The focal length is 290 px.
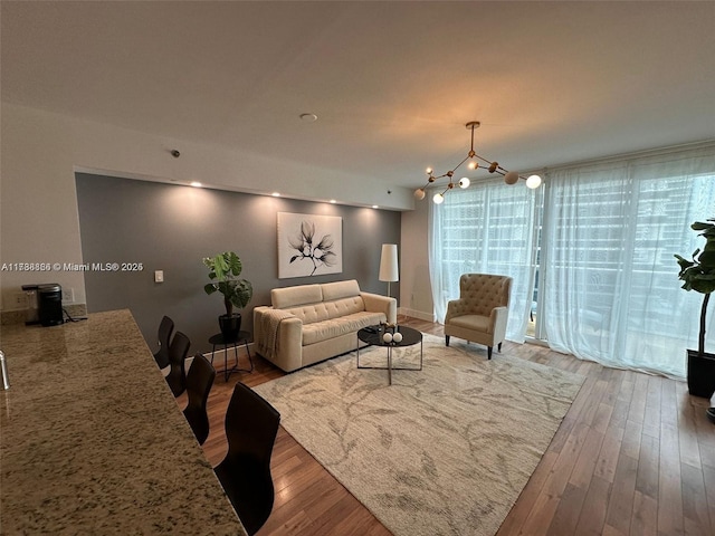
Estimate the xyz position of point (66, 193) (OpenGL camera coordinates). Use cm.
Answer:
(-231, 59, -231)

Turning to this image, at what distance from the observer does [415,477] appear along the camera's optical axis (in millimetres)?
1917

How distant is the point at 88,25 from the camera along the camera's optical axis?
1.38m

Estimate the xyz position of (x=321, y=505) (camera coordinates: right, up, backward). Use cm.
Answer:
(-22, -141, -173)

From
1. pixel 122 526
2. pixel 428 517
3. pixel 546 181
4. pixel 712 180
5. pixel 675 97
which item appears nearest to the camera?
pixel 122 526

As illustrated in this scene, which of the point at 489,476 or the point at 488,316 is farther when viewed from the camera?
the point at 488,316

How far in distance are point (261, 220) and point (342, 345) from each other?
78.8 inches

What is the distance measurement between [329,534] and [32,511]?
1.40 m

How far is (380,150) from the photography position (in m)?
3.25

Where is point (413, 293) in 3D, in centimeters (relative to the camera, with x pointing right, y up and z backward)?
(114, -51, -588)

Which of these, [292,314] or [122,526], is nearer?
[122,526]

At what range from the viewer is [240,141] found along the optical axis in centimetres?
297

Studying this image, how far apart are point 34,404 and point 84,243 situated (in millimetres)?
2338

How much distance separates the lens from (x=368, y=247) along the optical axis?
5.37m

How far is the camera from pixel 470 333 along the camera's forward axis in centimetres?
386

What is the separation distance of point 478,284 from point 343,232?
90.1 inches

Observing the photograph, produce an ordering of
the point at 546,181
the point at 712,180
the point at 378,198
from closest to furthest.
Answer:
the point at 712,180 < the point at 546,181 < the point at 378,198

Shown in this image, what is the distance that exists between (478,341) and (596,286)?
64.2 inches

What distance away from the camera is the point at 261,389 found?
302 centimetres

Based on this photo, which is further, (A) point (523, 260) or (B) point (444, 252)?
(B) point (444, 252)

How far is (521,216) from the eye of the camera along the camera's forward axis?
4266 millimetres

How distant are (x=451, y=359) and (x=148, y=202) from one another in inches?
157

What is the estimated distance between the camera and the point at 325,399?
2820 millimetres
